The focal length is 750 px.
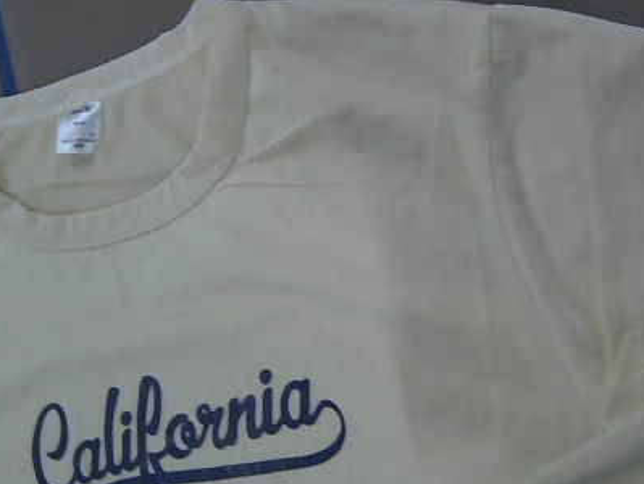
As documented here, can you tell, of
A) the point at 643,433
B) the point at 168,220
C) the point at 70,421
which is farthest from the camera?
the point at 70,421

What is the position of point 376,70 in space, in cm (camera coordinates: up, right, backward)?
(7.1, 2.3, -30.5)

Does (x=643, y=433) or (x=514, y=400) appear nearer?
(x=643, y=433)

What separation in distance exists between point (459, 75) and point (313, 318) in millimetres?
119

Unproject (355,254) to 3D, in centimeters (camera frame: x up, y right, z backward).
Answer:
(-0.5, 1.4, -31.1)

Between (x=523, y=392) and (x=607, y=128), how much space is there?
10.6 cm

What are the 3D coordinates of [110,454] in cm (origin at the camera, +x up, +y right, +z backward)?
(-10.1, -9.9, -37.0)

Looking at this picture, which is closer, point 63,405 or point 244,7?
point 244,7

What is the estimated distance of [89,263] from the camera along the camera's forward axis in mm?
377

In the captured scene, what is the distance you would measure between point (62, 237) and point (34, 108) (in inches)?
2.61

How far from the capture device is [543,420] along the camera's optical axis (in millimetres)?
284

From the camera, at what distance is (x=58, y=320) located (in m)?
0.384

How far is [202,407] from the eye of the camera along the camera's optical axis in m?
0.347

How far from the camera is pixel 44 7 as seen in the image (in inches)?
15.06

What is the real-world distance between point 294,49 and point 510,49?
0.308 feet

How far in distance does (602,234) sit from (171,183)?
194mm

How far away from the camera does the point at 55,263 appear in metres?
0.386

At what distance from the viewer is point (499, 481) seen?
28.9 centimetres

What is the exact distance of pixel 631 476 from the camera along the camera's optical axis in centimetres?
20.7

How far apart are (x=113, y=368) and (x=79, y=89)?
0.136m

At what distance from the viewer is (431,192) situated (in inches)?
11.43

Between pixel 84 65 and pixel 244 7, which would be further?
pixel 84 65

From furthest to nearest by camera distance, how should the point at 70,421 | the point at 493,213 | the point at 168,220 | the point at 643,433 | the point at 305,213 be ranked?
the point at 70,421
the point at 168,220
the point at 305,213
the point at 493,213
the point at 643,433
